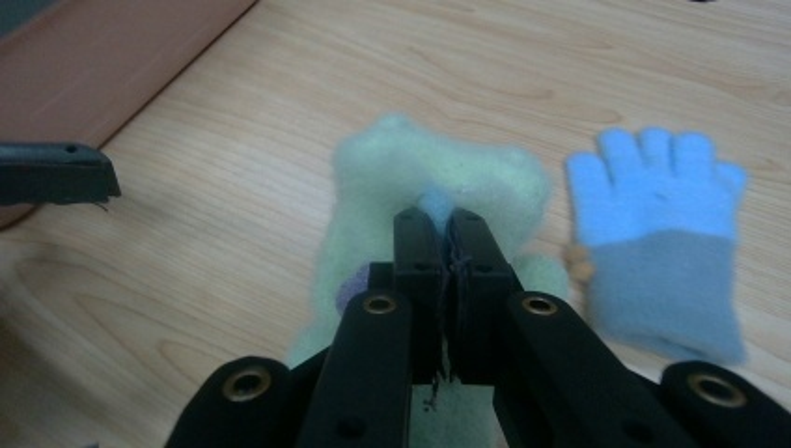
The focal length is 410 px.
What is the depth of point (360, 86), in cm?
25.5
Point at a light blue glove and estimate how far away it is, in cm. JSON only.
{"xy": [655, 191], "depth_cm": 20.3}
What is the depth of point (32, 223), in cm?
20.7
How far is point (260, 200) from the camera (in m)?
0.214
